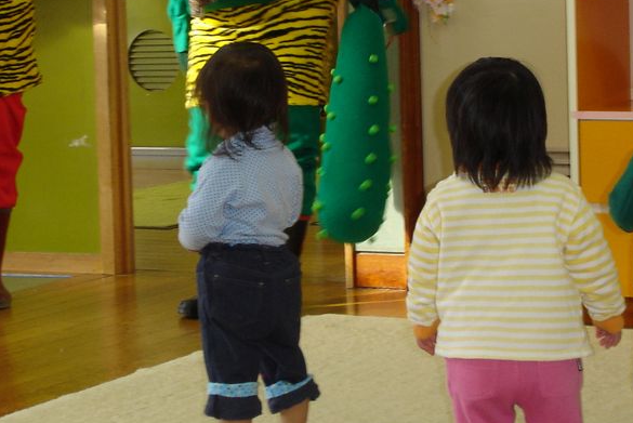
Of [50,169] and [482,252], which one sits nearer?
[482,252]

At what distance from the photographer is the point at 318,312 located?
4174mm

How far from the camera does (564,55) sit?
432 centimetres

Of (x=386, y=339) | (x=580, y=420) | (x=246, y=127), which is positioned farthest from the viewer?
(x=386, y=339)

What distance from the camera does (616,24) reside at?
4.10 meters

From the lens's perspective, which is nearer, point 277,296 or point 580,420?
point 580,420

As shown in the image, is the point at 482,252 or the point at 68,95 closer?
the point at 482,252

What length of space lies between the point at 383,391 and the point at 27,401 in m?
0.72

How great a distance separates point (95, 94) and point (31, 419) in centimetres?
197

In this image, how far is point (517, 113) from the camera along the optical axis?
7.45 ft

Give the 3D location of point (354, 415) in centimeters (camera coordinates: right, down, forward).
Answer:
(7, 39, 301)

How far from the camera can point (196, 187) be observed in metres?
2.75

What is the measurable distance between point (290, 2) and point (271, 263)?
4.35ft

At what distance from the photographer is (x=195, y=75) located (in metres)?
3.90

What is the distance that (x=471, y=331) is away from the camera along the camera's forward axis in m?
2.27

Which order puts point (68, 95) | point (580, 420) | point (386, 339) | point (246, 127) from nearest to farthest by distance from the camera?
point (580, 420) < point (246, 127) < point (386, 339) < point (68, 95)

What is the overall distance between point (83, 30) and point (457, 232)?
2.76 metres

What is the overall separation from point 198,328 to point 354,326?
395 millimetres

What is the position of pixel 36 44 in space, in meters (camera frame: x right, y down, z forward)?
(-0.88, -0.52, 4.88)

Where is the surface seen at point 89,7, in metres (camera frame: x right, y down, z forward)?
(-0.70, -0.63, 4.81)

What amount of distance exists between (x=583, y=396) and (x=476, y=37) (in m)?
1.53

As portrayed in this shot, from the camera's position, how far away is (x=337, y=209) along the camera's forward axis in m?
3.76

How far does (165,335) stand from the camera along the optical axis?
383 centimetres
